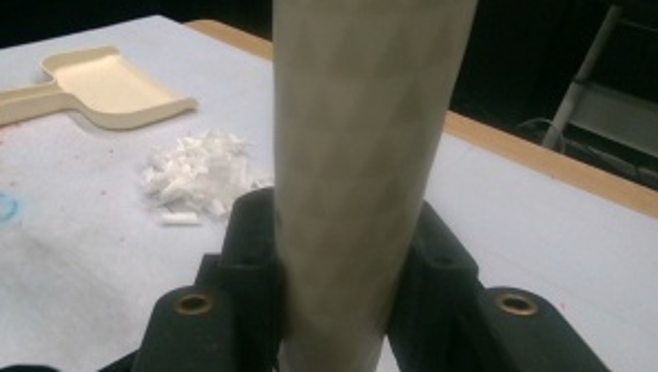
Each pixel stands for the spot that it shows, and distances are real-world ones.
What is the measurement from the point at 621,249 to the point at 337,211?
1.318 feet

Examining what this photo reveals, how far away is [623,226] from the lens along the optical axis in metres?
0.424

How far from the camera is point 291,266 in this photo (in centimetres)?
8.2

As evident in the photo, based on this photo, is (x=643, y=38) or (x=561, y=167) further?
(x=643, y=38)

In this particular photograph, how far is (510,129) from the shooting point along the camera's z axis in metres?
1.843

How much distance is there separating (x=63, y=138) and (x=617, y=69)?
1.568 meters

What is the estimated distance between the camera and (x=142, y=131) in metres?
0.449

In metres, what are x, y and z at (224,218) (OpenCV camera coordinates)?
(-0.080, 0.025, 0.360)

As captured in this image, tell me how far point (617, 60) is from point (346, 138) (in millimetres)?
1702

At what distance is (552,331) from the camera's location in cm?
6.8

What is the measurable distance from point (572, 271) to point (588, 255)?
0.028 meters

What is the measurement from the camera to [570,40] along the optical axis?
5.149 ft

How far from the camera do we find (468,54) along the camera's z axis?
6.290ft

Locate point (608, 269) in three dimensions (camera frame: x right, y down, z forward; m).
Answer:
(0.208, 0.063, 0.375)

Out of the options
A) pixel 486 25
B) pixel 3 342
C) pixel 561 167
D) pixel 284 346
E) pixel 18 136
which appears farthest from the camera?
pixel 486 25

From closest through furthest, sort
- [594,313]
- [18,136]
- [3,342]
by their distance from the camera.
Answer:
1. [3,342]
2. [594,313]
3. [18,136]

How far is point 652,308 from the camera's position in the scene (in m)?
0.346

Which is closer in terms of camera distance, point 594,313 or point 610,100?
point 594,313

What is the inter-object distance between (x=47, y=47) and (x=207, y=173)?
14.19 inches

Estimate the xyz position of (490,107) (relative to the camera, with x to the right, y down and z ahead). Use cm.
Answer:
(60.2, -29.3, 189.3)

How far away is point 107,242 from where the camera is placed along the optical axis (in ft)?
1.053

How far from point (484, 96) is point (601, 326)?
1.686 meters

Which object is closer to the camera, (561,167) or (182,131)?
(182,131)
